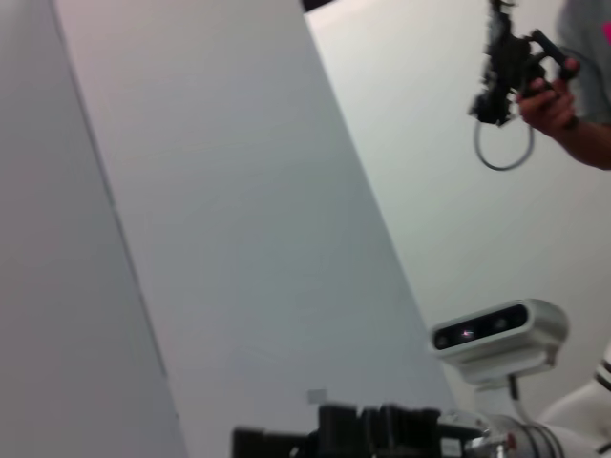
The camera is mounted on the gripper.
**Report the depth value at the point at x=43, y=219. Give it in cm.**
77.3 centimetres.

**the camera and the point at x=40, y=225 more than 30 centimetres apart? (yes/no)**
Yes.

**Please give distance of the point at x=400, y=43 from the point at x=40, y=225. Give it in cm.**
250.1 centimetres.

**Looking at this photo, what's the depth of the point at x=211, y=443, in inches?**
34.2 inches.

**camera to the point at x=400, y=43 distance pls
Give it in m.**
2.925 metres.

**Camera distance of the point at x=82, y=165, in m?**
0.892 metres.

